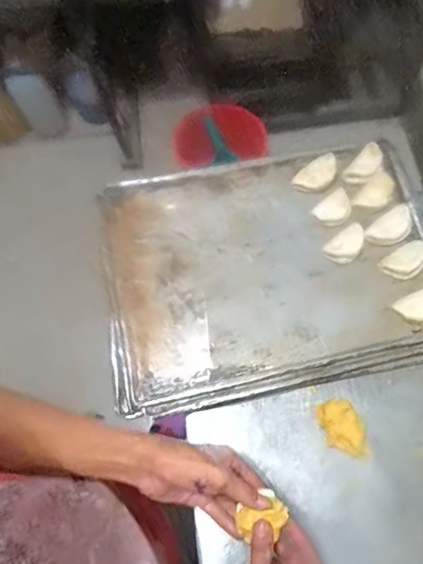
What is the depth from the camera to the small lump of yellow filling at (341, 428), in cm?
58.9
